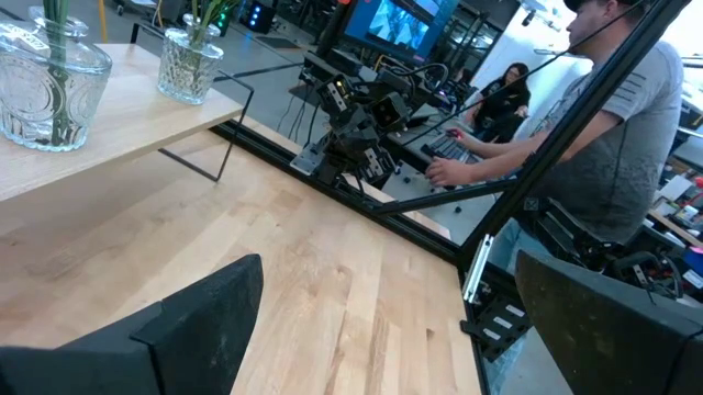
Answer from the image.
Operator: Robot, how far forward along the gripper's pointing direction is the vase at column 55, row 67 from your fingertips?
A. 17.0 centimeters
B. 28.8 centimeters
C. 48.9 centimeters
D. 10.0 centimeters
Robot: A
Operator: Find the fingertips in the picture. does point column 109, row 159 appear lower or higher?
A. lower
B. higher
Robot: B
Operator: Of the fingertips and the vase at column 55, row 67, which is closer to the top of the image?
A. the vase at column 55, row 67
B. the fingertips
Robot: A
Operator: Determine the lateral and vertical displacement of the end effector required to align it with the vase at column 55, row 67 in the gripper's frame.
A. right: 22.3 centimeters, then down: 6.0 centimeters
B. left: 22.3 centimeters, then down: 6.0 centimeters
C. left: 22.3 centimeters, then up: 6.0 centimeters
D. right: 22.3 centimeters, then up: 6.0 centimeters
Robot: C
